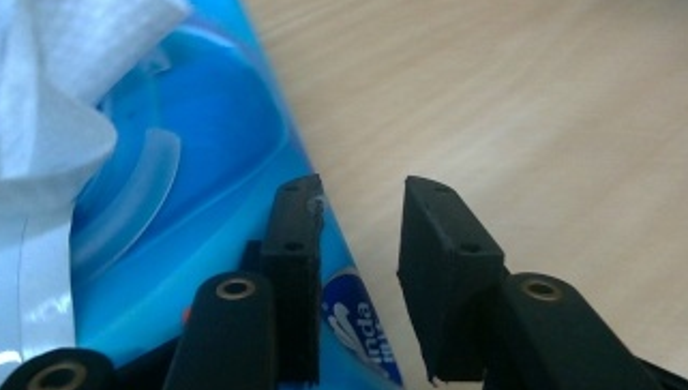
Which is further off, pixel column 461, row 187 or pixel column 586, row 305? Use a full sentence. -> Between pixel column 461, row 187 and pixel column 586, row 305, the more distant from the lens is pixel column 461, row 187.
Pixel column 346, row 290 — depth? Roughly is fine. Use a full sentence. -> From the viewpoint of this photo, pixel column 346, row 290 is 10 cm away.
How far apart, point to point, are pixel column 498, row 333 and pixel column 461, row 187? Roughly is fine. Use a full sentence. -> The estimated distance from pixel column 461, row 187 to pixel column 498, row 333 is 10 cm.
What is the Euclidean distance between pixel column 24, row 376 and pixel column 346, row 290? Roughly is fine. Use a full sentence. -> Measured point to point, pixel column 24, row 376 and pixel column 346, row 290 are 6 cm apart.
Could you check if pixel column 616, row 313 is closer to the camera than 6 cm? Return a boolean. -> False
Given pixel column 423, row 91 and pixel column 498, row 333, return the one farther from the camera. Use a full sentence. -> Of pixel column 423, row 91 and pixel column 498, row 333, the one sitting further away is pixel column 423, row 91.
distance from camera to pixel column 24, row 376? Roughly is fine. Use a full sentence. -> The distance between the lens and pixel column 24, row 376 is 5 cm.
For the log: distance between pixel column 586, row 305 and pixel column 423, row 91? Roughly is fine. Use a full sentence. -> Going straight from pixel column 586, row 305 to pixel column 423, row 91 covers 14 cm.
